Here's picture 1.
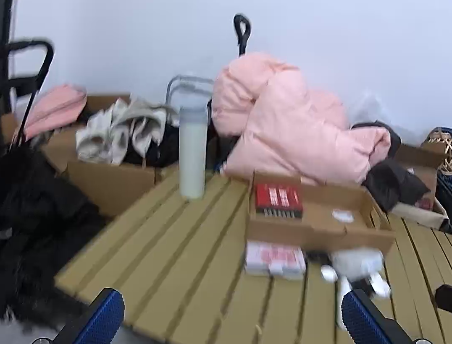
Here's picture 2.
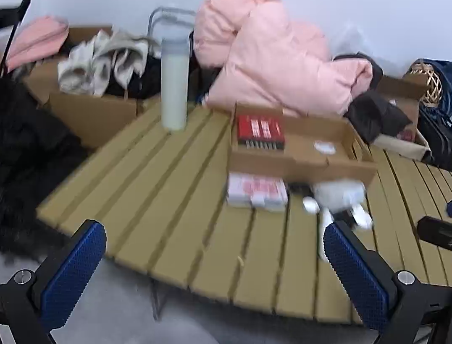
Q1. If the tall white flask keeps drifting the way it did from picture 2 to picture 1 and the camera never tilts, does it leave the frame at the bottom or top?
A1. Bottom.

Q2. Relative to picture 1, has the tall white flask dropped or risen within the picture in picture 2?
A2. Risen.

